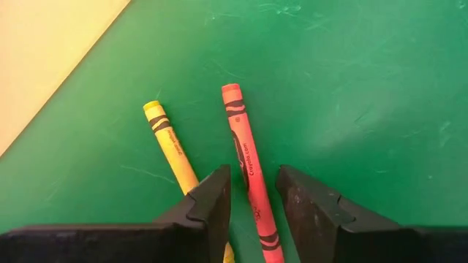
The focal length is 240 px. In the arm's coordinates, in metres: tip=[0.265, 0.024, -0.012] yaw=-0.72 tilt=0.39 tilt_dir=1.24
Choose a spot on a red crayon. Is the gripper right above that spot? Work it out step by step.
Red crayon: at (238, 116)
Spot straight below the gripper: (258, 174)
Gap right in the image ≈ -0.007 m
Gap up in the image ≈ 0.027 m
Image right, in the arm's axes = (cos(yaw), sin(yaw)) = (cos(-0.72), sin(-0.72)) = (0.752, -0.659)
Image up, in the arm's axes = (-sin(yaw), cos(yaw)) = (0.659, 0.752)
Move = gap right · image right + gap up · image up = -0.007 · (0.752, -0.659) + 0.027 · (0.659, 0.752) = (0.013, 0.025) m
Goal = tip + move = (0.265, 0.024) + (0.013, 0.025) = (0.278, 0.049) m
Distance to move = √(0.013² + 0.025²) = 0.028 m
Lined up (within 0.02 m)? 0.028 ≥ 0.02, so no
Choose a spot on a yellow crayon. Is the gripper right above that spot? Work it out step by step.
Yellow crayon: at (164, 131)
Spot straight below the gripper: (258, 174)
Gap right in the image ≈ -0.042 m
Gap up in the image ≈ 0.020 m
Image right, in the arm's axes = (cos(yaw), sin(yaw)) = (cos(-0.72), sin(-0.72)) = (0.752, -0.659)
Image up, in the arm's axes = (-sin(yaw), cos(yaw)) = (0.659, 0.752)
Move = gap right · image right + gap up · image up = -0.042 · (0.752, -0.659) + 0.020 · (0.659, 0.752) = (-0.018, 0.043) m
Goal = tip + move = (0.265, 0.024) + (-0.018, 0.043) = (0.247, 0.067) m
Distance to move = √((-0.018)² + 0.043²) = 0.047 m
Lined up (within 0.02 m)? 0.047 ≥ 0.02, so no
